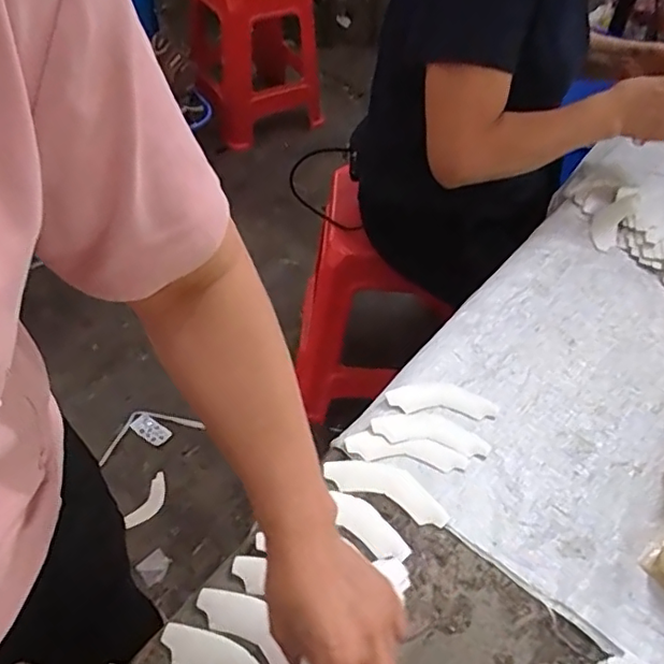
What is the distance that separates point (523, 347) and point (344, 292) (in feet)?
1.67

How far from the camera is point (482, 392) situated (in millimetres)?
638

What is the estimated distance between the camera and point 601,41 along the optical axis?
941 mm

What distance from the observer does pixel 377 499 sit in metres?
0.54

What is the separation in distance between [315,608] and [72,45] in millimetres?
315

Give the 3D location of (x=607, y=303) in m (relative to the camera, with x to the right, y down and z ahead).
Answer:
(0.348, -0.036, 0.767)

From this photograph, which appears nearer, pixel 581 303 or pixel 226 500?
pixel 581 303

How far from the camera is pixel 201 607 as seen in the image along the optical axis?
1.516ft

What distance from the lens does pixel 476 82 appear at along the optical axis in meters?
0.71

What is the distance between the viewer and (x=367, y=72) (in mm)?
2410

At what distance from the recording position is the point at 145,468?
130.4 cm

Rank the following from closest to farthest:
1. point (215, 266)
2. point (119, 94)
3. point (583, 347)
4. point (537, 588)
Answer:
point (119, 94)
point (215, 266)
point (537, 588)
point (583, 347)

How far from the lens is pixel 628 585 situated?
1.680 feet

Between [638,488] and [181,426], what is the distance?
1003mm

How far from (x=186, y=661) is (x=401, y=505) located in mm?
216

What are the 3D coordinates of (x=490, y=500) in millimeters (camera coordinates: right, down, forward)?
(146, 155, 554)

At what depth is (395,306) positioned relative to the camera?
1645 mm

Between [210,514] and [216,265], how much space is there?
101.4 centimetres

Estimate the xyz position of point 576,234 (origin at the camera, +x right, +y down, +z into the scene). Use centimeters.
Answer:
(34.3, -13.6, 85.3)

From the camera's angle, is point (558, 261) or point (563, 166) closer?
point (558, 261)

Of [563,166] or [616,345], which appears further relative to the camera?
[563,166]

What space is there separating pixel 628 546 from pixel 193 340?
1.429ft

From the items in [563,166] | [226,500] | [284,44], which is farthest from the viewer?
[284,44]
